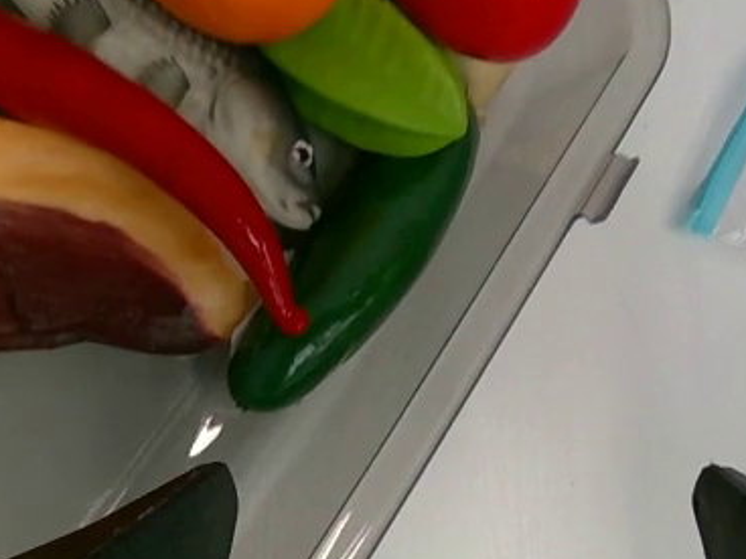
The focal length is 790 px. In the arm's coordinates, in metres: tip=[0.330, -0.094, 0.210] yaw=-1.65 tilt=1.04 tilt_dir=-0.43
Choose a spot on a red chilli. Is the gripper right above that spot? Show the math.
Red chilli: at (112, 102)
Going straight down, the gripper lands at: (224, 458)
Offset right in the picture ≈ -0.054 m
Offset up in the picture ≈ 0.118 m
Picture right, in the arm's axes = (cos(yaw), sin(yaw)) = (cos(-1.65), sin(-1.65)) = (-0.079, -0.997)
Picture up, in the arm's axes = (-sin(yaw), cos(yaw)) = (0.997, -0.079)
Move = offset right · picture right + offset up · picture up = -0.054 · (-0.079, -0.997) + 0.118 · (0.997, -0.079) = (0.122, 0.045) m
New position = tip + move = (0.330, -0.094) + (0.122, 0.045) = (0.452, -0.049) m
Distance to move = √(0.122² + 0.045²) = 0.130 m
Lined up (within 0.02 m)? 0.130 ≥ 0.02, so no
